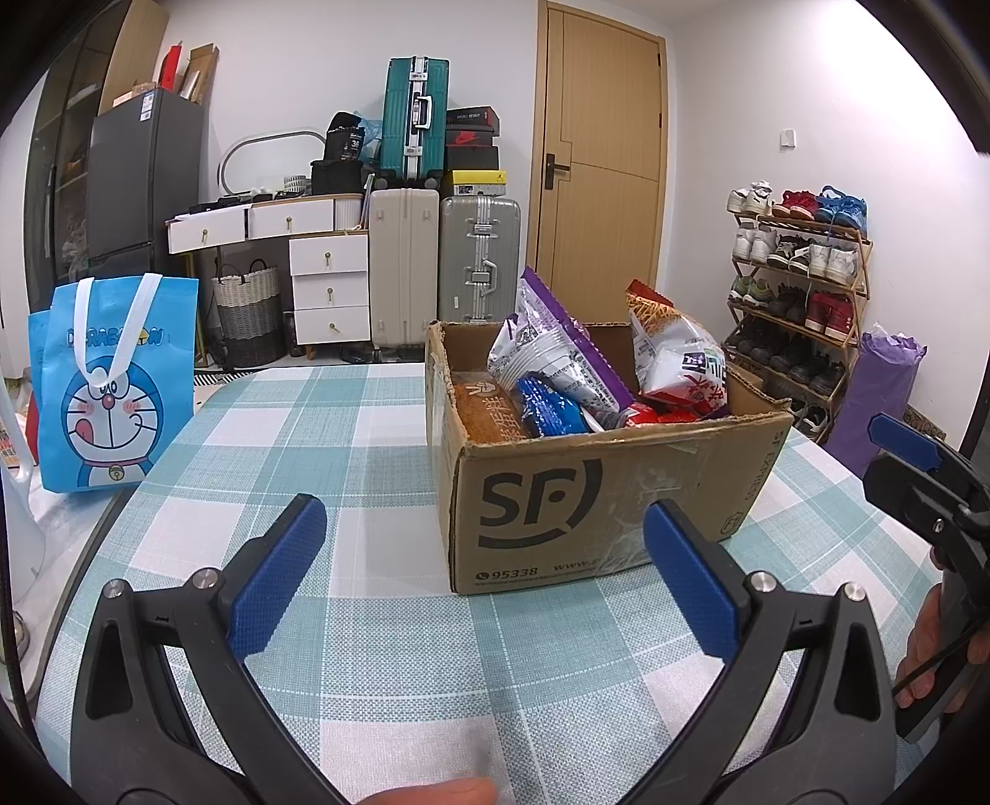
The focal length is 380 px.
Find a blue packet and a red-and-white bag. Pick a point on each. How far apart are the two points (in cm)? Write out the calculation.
Blue packet: at (550, 411), depth ~ 18.2 cm
Red-and-white bag: at (680, 366), depth ~ 21.0 cm
Difference in the image plane ~ 9.1 cm
Depth difference = 21.0 - 18.2 = 2.8 cm
Distance = sqrt(difference in the image plane**2 + depth difference**2) = sqrt(9.1**2 + 2.8**2) = 9.5 cm
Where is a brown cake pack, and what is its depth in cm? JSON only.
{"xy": [488, 411], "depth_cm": 21.1}
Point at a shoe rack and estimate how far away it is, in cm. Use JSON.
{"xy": [798, 309], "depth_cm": 118.7}
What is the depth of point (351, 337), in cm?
168.8
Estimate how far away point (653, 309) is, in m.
0.233
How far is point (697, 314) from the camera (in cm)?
216.4
